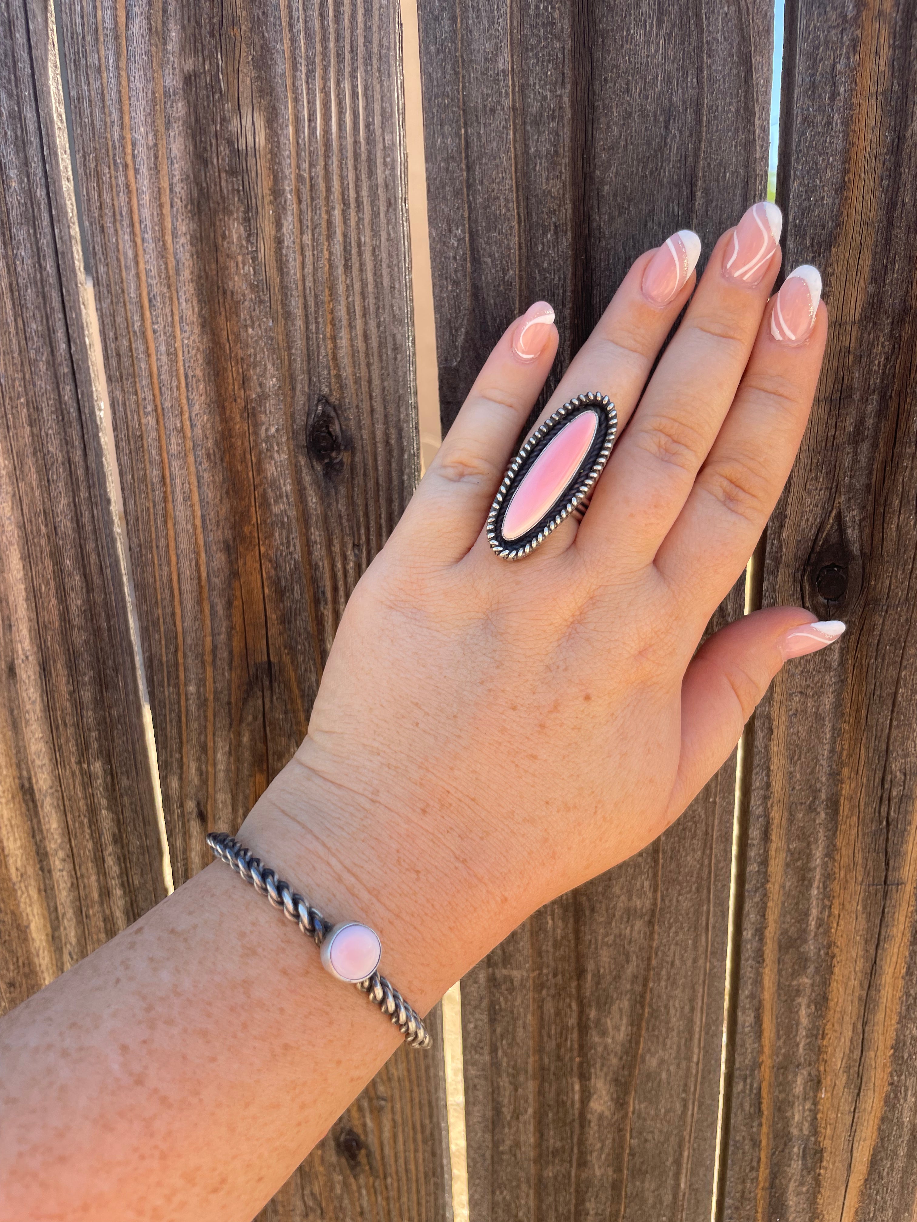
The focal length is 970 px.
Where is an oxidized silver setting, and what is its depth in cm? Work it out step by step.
Location: (572, 488)
Edge pixels: (498, 555), (608, 397)
Apparent size = √((608 − 498)² + (555 − 397)²) = 193 px
True size ≈ 4.5 cm
Distance from the camera = focal length × true size ÷ apparent size = 970 × 4.5 ÷ 193 = 22.6 cm
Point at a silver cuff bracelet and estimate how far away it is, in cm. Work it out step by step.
Location: (331, 940)
Edge pixels: (212, 832), (429, 1035)
Apparent size = √((429 − 212)² + (1035 − 832)²) = 297 px
True size ≈ 6.4 cm
Distance from the camera = focal length × true size ÷ apparent size = 970 × 6.4 ÷ 297 = 20.9 cm
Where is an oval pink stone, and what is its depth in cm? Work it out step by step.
Location: (549, 474)
Edge pixels: (505, 538), (593, 412)
Apparent size = √((593 − 505)² + (538 − 412)²) = 154 px
True size ≈ 3.6 cm
Distance from the camera = focal length × true size ÷ apparent size = 970 × 3.6 ÷ 154 = 22.7 cm
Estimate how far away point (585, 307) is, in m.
0.257
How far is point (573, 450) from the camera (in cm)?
22.5
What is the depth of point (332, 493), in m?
0.277
